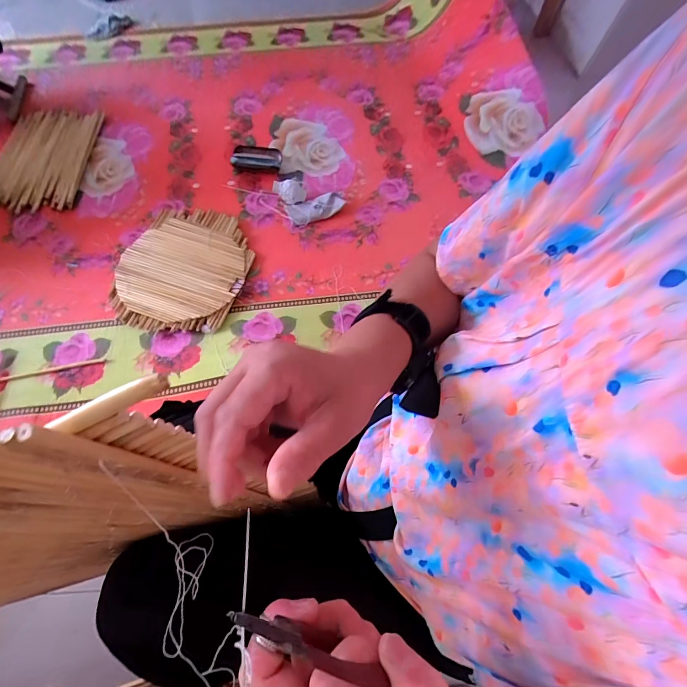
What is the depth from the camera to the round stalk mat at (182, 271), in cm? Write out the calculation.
Edges: (115, 269), (250, 268)
Real size across the view ~ 36.1 cm
Size in pixels = sqrt((250 - 115)**2 + (269 - 268)**2) = 135 px
Focal length ~ 360 px
Distance from the camera = focal length * real size / size in pixels = 360 * 36.1 / 135 = 96.3 cm
